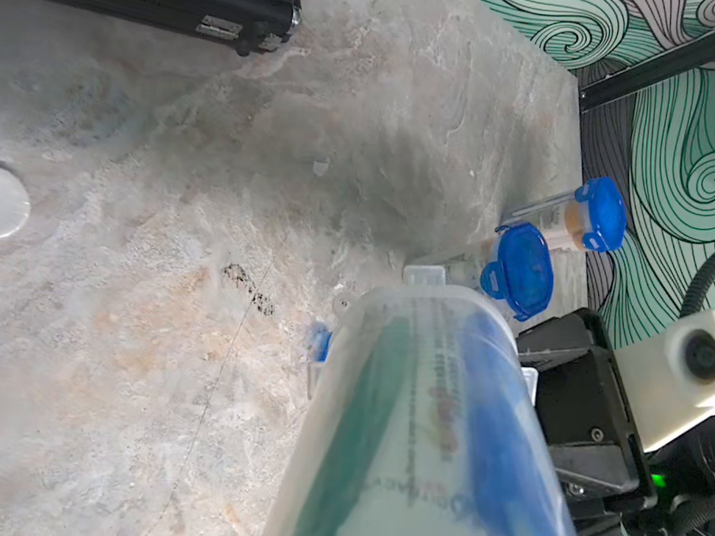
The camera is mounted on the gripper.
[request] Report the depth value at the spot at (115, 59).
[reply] The depth is 409 millimeters.
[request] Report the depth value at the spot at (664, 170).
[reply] The depth is 808 millimeters.
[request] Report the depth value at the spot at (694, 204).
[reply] The depth is 766 millimeters.
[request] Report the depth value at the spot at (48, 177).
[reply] The depth is 374 millimeters.
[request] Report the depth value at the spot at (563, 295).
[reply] The depth is 769 millimeters.
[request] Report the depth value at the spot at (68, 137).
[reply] The depth is 384 millimeters.
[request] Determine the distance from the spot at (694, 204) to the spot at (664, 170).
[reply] Around 76 millimeters.
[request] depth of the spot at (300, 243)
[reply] Approximately 485 millimeters.
